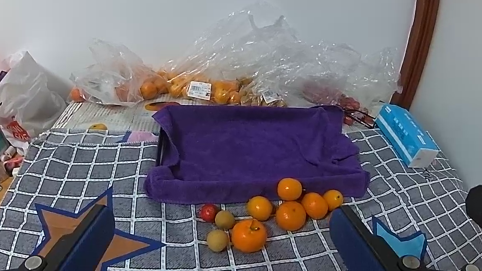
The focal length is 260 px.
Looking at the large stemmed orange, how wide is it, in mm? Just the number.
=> 43
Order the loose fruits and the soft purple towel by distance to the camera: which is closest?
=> loose fruits
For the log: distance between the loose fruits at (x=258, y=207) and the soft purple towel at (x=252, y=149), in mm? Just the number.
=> 148
